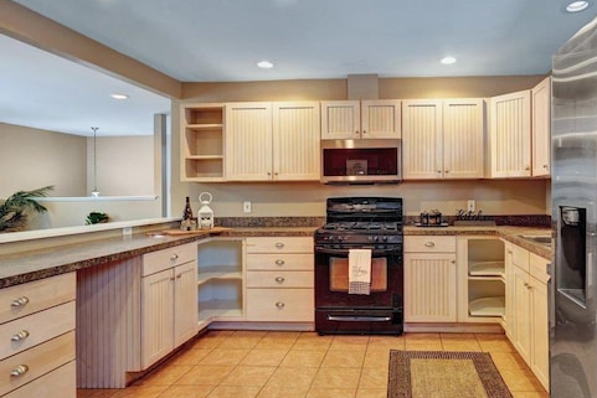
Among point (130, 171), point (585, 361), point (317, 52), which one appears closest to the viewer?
point (585, 361)

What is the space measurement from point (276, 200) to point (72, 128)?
5412 mm

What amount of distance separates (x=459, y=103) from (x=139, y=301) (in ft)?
10.1

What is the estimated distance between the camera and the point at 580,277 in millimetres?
1412

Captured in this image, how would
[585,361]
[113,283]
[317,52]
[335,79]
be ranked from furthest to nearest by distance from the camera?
[335,79] → [317,52] → [113,283] → [585,361]

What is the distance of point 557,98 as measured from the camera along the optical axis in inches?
58.8

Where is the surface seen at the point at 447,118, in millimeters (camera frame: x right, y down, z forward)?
(1350, -727, 3875)

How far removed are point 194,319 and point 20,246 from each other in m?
1.39

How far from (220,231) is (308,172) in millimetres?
960

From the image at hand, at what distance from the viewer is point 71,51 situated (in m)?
3.10

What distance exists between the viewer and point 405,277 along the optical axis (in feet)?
12.0

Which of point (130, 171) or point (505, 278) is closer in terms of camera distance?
point (505, 278)

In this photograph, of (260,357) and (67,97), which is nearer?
(260,357)

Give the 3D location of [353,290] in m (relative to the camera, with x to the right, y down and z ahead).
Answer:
(0.46, 0.77, 3.59)

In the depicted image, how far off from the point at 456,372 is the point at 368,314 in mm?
960

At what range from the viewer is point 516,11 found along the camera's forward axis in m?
2.67

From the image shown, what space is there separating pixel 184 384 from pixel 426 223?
247 cm

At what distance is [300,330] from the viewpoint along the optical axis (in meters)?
3.88

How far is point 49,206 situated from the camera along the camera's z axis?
289 inches

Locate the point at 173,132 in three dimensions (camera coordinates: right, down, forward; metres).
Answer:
(-1.24, -0.67, 4.47)

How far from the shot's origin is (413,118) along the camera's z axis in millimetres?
3911

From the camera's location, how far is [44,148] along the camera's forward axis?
8254 mm

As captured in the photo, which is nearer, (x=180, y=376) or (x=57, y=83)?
(x=180, y=376)
